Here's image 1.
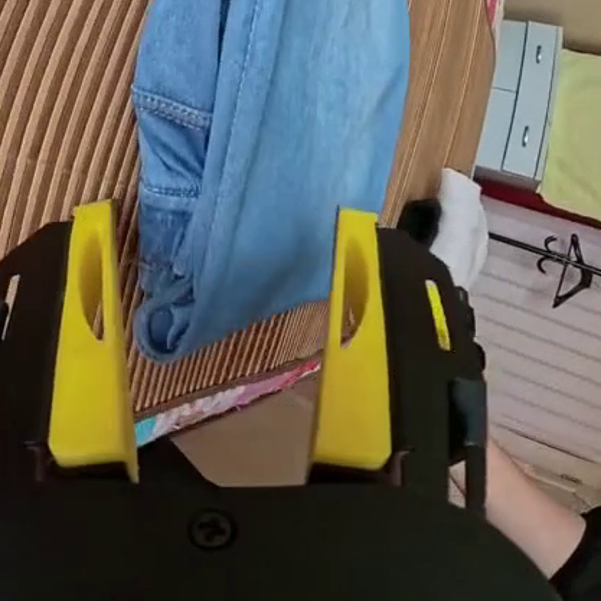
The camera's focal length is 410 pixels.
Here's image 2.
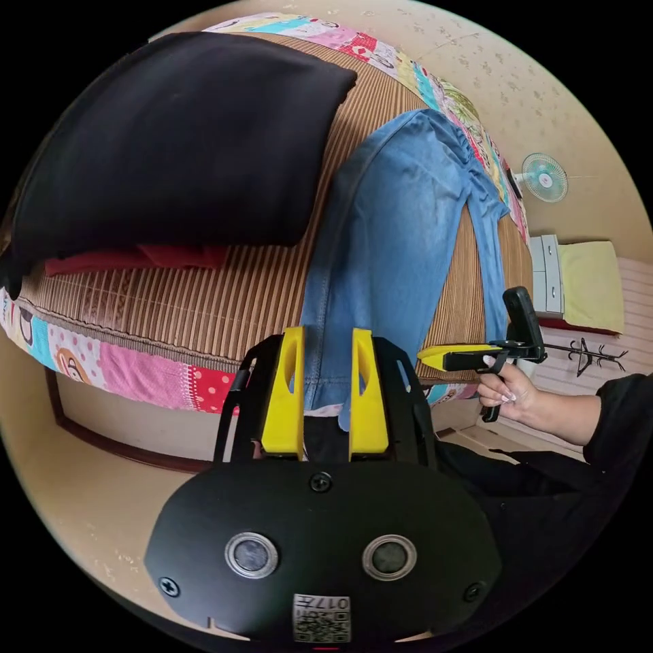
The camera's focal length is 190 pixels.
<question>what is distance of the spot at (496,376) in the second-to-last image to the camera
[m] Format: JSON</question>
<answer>{"value_m": 2.54}</answer>
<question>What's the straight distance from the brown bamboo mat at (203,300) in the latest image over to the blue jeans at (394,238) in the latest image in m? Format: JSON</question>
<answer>{"value_m": 0.30}</answer>
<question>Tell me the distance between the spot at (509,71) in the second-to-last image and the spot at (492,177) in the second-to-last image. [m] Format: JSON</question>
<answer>{"value_m": 0.61}</answer>
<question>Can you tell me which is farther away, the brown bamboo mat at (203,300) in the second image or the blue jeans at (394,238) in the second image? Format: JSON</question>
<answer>{"value": "blue jeans"}</answer>
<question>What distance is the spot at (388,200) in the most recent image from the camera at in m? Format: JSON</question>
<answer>{"value_m": 0.27}</answer>
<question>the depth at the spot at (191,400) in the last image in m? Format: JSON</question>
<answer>{"value_m": 0.23}</answer>
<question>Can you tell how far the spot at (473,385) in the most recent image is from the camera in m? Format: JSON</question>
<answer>{"value_m": 0.52}</answer>
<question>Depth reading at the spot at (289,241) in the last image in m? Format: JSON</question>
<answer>{"value_m": 0.13}</answer>
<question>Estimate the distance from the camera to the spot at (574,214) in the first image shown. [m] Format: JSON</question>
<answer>{"value_m": 2.13}</answer>
